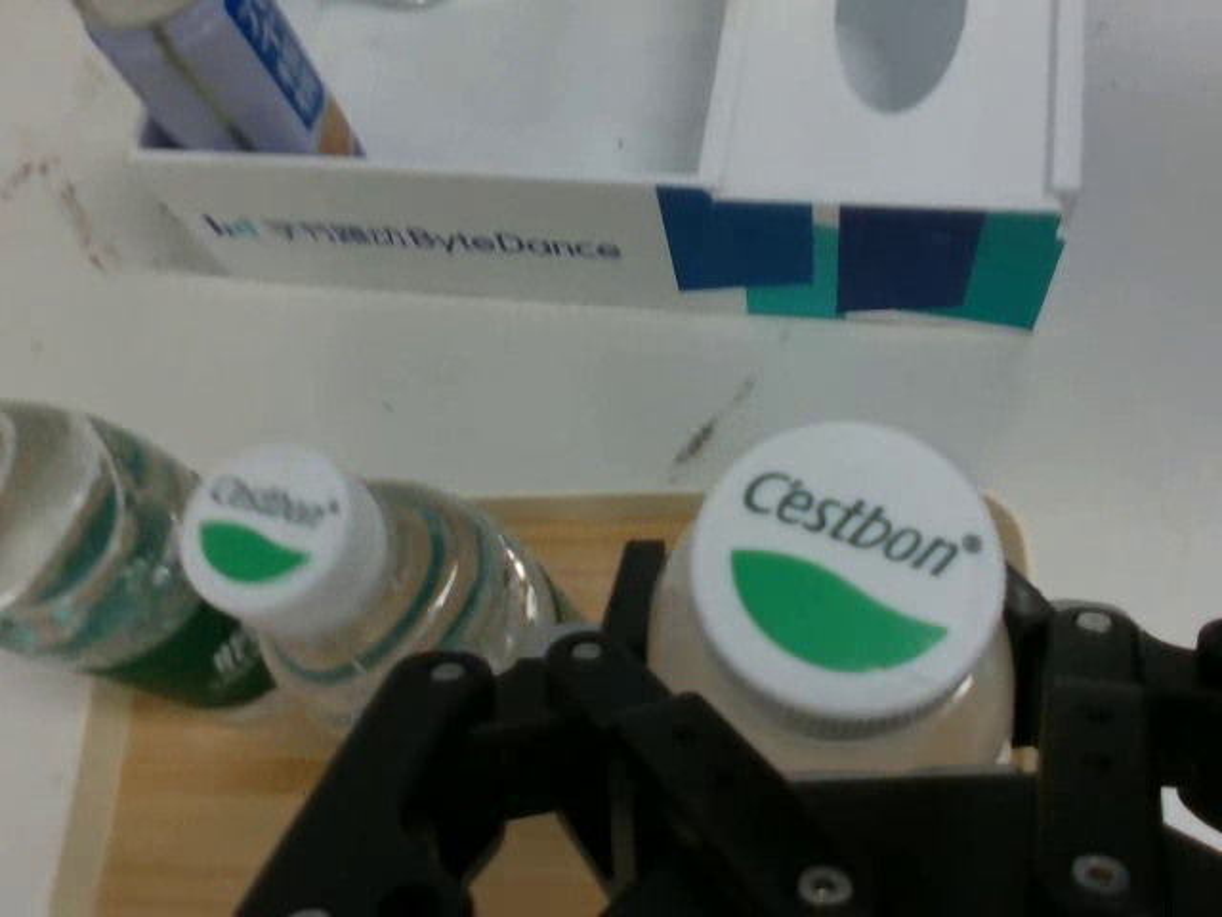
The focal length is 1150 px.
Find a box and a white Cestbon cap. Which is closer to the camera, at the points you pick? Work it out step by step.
Box: at (770, 157), depth ~ 35.1 cm
White Cestbon cap: at (287, 545), depth ~ 19.6 cm
Comparison: 19.6 < 35.1
Closer: white Cestbon cap
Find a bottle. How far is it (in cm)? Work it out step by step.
Pixel: (829, 593)
Opposite edges: (653, 606), (1002, 591)
Size in pixels = sqrt((1002 - 653)**2 + (606 - 591)**2) = 349 px
Physical size ~ 4.6 cm
Distance = focal length * physical size / size in pixels = 1150 * 4.6 / 349 = 15.2 cm
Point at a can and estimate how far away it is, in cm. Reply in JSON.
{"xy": [222, 75], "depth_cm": 35.4}
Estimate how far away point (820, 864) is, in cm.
9.4
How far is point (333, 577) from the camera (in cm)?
19.7
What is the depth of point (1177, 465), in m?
0.377
